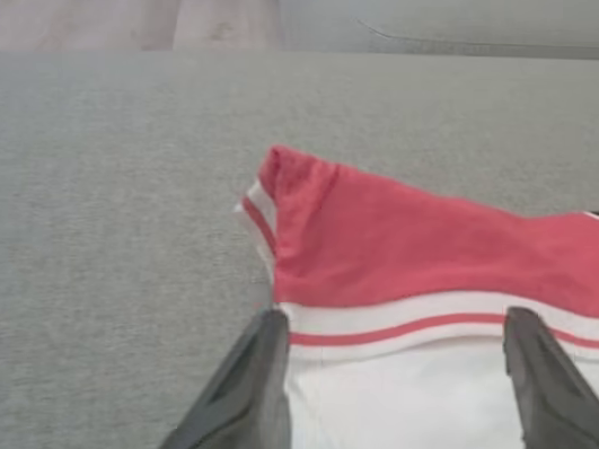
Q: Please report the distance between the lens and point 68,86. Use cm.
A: 34.8 centimeters
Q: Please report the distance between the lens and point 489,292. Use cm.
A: 17.7 centimeters
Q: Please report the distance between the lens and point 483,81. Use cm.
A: 36.0 centimeters
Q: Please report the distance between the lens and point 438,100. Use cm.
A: 32.8 centimeters
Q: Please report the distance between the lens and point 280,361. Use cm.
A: 9.5 centimeters
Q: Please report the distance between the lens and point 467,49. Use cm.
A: 58.5 centimeters
